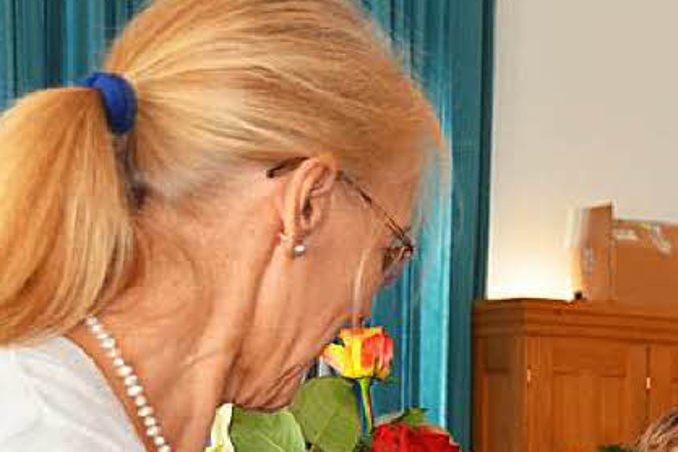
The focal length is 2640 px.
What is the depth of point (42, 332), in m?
1.509
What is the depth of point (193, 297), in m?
1.567
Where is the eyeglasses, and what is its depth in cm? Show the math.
Pixel: (396, 230)
Edges: (287, 157), (409, 261)
Span in pixels = sqrt((409 - 287)^2 + (261 - 157)^2) = 160 px
Real span ≈ 10.0 cm
Depth = focal length * real span / span in pixels = 2640 * 10.0 / 160 = 165.0 cm
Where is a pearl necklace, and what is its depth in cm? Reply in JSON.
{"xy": [146, 412], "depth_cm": 153.2}
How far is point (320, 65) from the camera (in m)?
1.556
